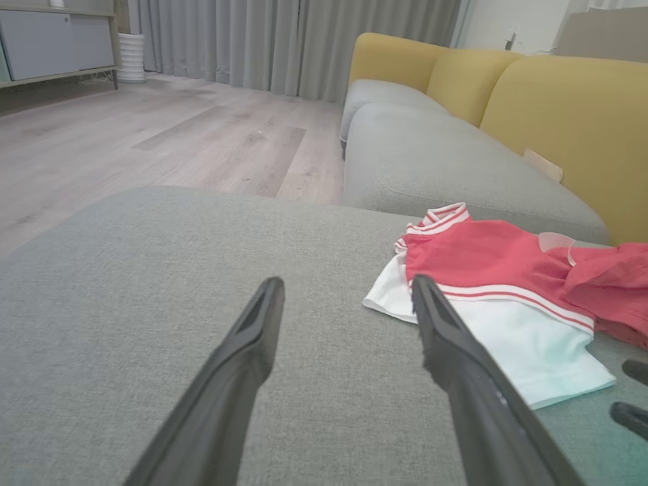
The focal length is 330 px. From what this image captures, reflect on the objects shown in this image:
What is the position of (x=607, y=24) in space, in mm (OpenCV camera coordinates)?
(1138, -886, 1229)

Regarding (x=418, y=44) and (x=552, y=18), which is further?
(x=418, y=44)

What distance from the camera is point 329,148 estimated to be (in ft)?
6.705

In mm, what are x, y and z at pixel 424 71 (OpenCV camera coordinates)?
(797, -1350, 2586)

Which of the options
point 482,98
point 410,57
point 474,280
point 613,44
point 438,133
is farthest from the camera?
point 410,57

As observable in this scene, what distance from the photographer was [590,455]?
0.183 m

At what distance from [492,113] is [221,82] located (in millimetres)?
3017

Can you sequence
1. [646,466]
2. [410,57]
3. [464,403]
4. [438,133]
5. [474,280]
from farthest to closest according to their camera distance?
[410,57] > [438,133] > [474,280] > [646,466] > [464,403]

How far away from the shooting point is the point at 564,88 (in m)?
0.984

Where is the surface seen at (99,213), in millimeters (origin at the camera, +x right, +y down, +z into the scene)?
(-252, -33, 384)

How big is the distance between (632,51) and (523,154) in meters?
0.550

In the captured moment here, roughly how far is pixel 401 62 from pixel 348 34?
3.409 feet

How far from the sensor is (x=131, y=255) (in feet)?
1.007

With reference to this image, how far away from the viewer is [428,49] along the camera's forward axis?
254.1 cm

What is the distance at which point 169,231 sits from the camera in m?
0.350

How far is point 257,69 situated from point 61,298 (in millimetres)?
3770

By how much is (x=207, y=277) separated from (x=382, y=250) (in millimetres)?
177

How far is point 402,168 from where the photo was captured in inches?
28.40

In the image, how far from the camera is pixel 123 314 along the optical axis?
0.244 metres

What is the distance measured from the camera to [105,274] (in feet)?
0.928

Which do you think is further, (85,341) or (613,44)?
(613,44)

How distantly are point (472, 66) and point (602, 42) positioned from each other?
0.591 metres

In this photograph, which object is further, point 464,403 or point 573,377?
point 573,377
